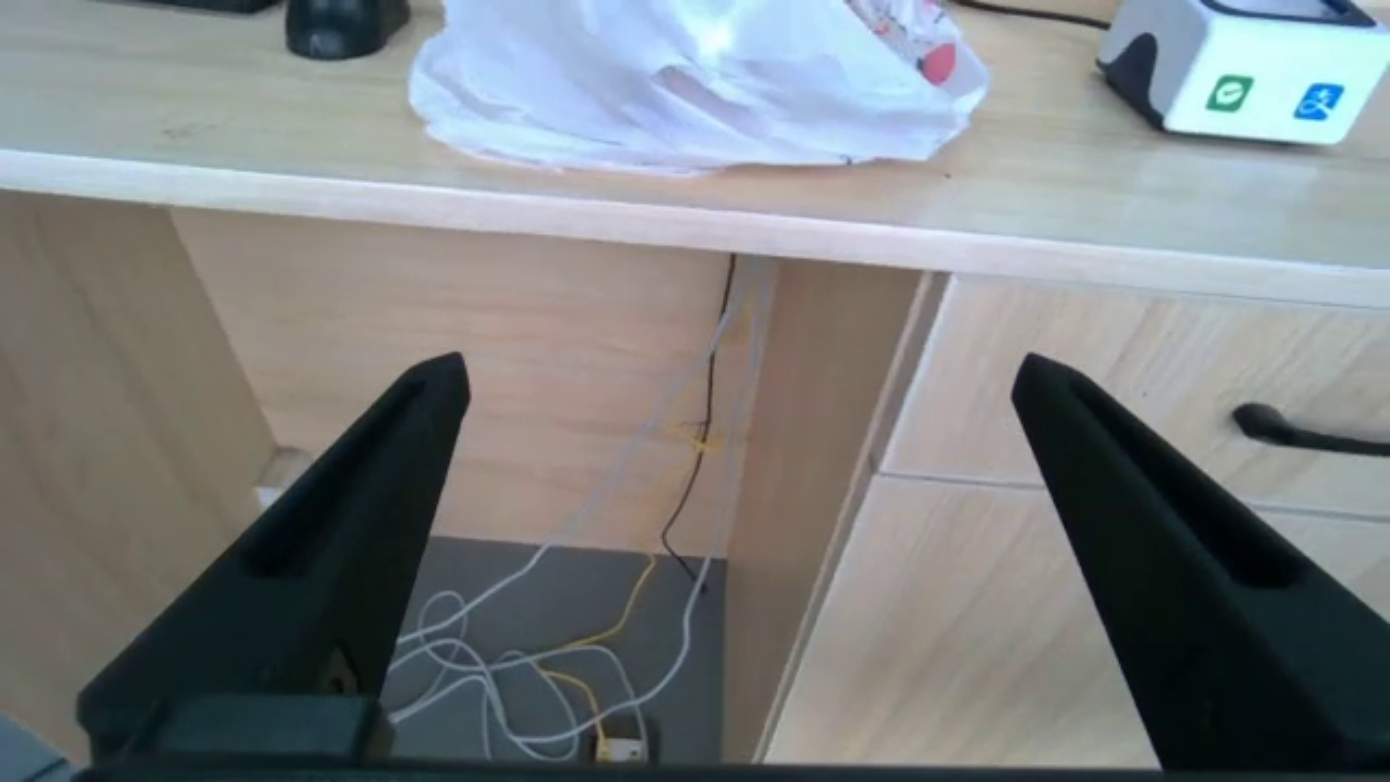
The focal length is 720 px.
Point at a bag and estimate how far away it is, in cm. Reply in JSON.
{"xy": [620, 85], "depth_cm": 28.5}
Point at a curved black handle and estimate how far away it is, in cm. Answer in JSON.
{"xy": [1262, 422], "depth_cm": 33.6}
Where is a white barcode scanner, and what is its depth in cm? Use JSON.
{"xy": [1247, 68], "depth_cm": 35.5}
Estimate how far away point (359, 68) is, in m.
0.40
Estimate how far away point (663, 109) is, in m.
0.29
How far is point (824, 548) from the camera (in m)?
0.48
